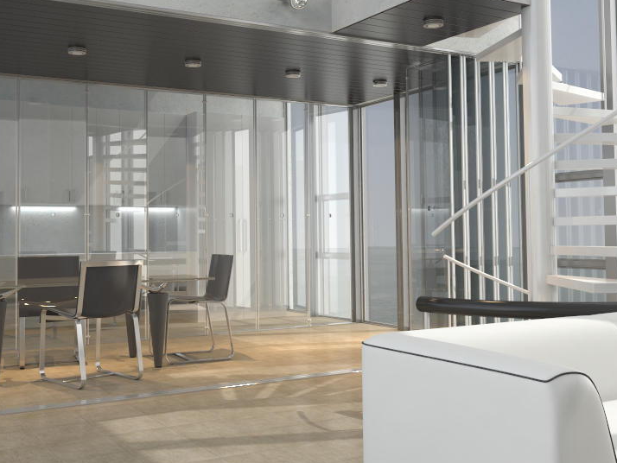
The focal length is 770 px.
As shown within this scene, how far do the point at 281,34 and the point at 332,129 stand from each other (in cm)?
339

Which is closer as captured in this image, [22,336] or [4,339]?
[22,336]

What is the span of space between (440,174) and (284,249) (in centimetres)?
265

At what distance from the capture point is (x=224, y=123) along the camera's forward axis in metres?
8.58

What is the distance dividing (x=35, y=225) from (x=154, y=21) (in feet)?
9.45

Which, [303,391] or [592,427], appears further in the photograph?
[303,391]

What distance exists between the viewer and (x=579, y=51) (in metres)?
6.83

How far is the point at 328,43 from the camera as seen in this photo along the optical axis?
638 cm

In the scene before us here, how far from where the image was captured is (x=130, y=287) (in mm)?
5793

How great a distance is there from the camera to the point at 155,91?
8.17 meters

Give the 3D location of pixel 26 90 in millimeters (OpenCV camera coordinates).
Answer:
(-2804, -1404, 7444)

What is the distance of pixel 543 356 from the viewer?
3.21m

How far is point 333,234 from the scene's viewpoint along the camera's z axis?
30.8 ft

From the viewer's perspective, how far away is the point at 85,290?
5516 millimetres

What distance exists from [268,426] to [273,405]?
535 millimetres

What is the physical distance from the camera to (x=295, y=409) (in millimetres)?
4873

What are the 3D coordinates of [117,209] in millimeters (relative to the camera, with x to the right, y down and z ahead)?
(-1999, -230, 7912)

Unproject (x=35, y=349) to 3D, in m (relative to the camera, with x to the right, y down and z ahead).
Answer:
(-2.68, 1.16, 7.44)

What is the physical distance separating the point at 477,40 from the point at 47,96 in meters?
4.20

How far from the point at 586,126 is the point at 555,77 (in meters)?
0.78

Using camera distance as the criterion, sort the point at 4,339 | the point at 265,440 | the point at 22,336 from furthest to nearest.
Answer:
the point at 4,339, the point at 22,336, the point at 265,440

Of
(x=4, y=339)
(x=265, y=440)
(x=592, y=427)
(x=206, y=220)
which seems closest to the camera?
(x=592, y=427)

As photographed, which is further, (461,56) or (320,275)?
(320,275)
